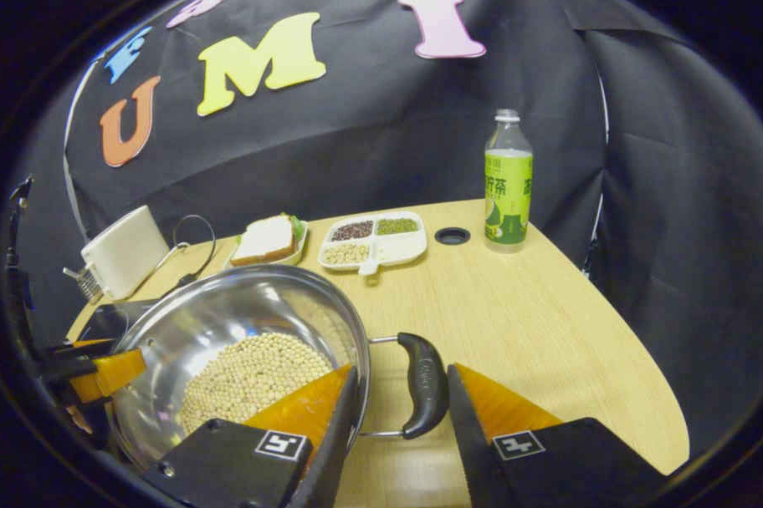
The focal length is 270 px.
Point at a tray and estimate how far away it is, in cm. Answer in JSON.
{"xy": [399, 248], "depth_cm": 38.9}
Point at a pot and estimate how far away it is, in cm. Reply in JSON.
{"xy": [268, 298], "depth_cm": 24.2}
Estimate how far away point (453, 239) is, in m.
0.406
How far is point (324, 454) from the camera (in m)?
0.066
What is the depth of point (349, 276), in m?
0.363
